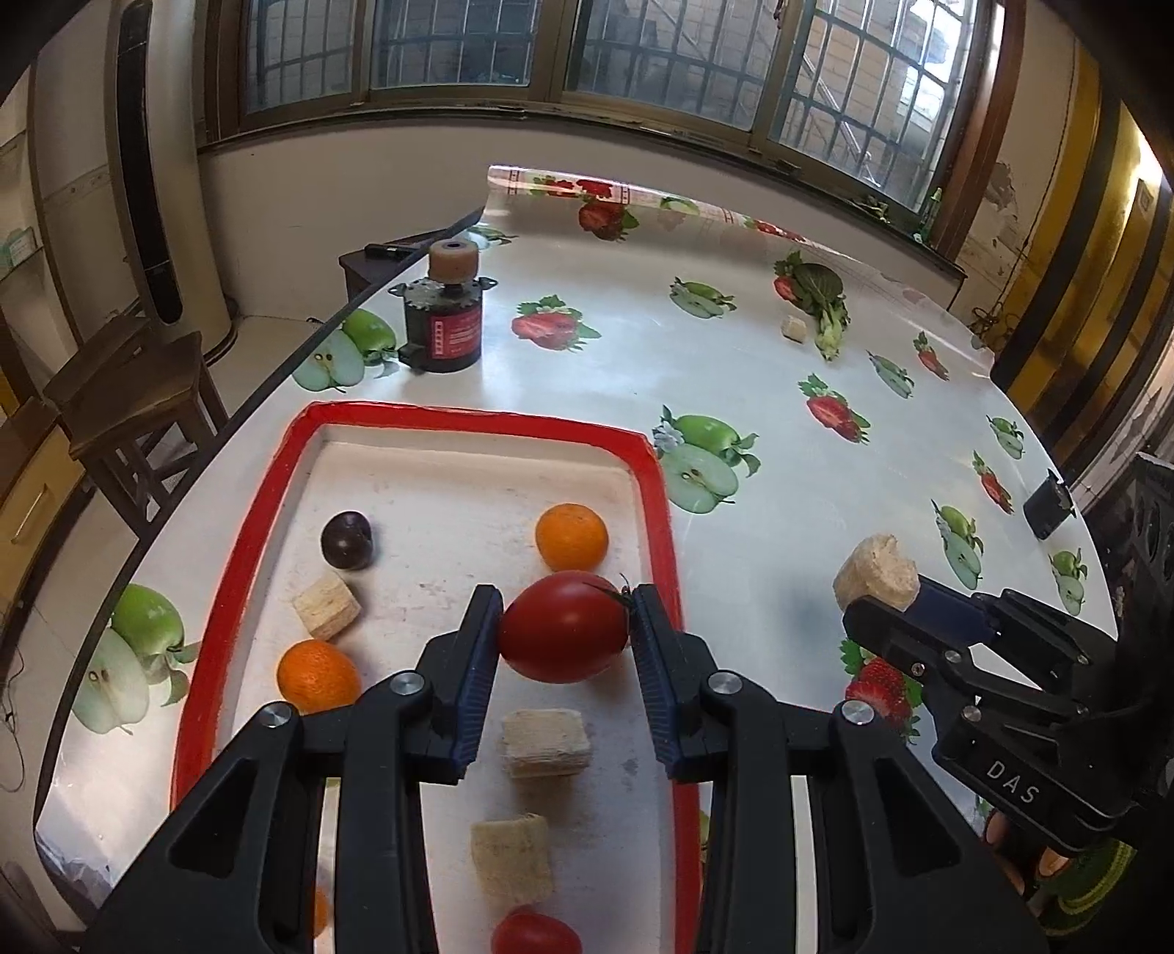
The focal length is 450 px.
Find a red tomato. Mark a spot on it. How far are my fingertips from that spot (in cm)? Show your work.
Where the fingertips would meet: at (563, 599), depth ≈ 13.1 cm
Red tomato: at (564, 630), depth ≈ 10.3 cm
Forward = object depth - fingertip depth = 10.3 - 13.1 = -2.8 cm
Right of the fingertips ≈ 0.0 cm
Down from the fingertips ≈ 0.1 cm
Distance = √(forward² + right² + down²) = √((-2.8)² + 0.0² + 0.1²) = 2.8 cm
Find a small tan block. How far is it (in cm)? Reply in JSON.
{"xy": [328, 607], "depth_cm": 16.9}
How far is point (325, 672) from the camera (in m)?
0.144
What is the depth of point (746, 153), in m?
0.957
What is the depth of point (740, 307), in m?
0.466
